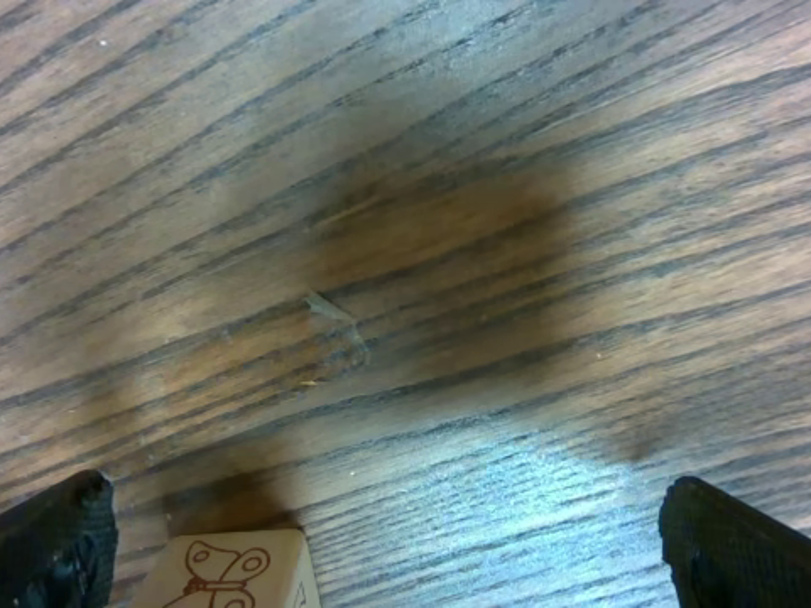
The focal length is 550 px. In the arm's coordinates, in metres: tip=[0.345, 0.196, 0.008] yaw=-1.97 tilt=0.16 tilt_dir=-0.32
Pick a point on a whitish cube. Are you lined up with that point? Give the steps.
Whitish cube: pixel (230, 573)
Going straight down, the gripper lands at: (401, 457)
Error right in the picture ≈ -0.033 m
Error up in the picture ≈ -0.019 m
Picture right, in the arm's axes = (cos(yaw), sin(yaw)) = (cos(-1.97), sin(-1.97)) = (-0.389, -0.921)
Picture up, in the arm's axes = (-sin(yaw), cos(yaw)) = (0.921, -0.389)
Move = error right × picture right + error up × picture up = -0.033 × (-0.389, -0.921) + (-0.019) × (0.921, -0.389) = (-0.005, 0.038) m
Goal = tip + move = (0.345, 0.196) + (-0.005, 0.038) = (0.340, 0.234) m
Distance to move = √((-0.005)² + 0.038²) = 0.038 m
Lined up (within 0.02 m)? 0.038 ≥ 0.02, so no
